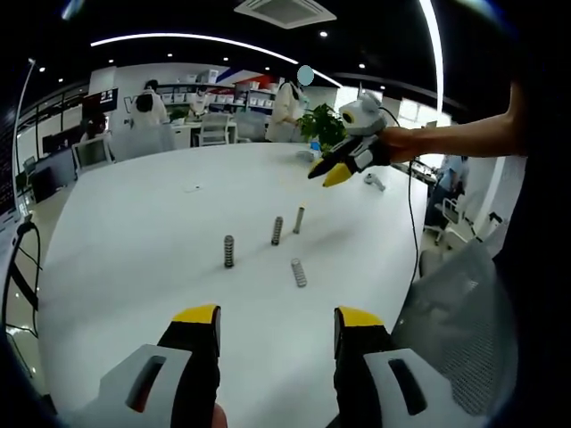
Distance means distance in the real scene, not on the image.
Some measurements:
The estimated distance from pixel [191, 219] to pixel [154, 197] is 17.9 cm.
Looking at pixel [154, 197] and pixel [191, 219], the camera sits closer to pixel [191, 219].
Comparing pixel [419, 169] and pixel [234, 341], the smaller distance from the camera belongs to pixel [234, 341].
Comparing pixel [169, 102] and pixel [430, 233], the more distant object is pixel [169, 102].
